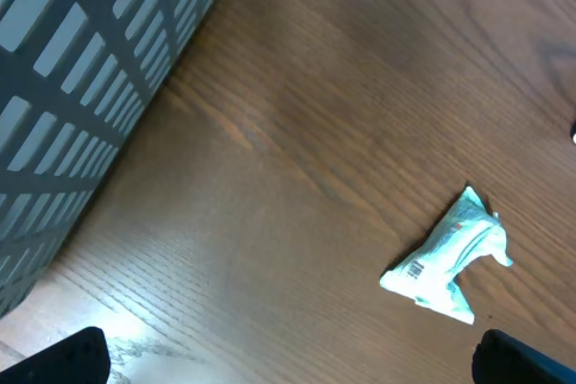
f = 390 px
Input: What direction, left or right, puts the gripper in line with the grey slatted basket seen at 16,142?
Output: Left.
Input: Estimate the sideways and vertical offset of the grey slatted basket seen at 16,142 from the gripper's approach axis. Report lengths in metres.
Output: 0.101 m left, then 0.034 m up.
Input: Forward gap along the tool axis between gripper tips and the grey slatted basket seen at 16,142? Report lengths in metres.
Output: 0.069 m.
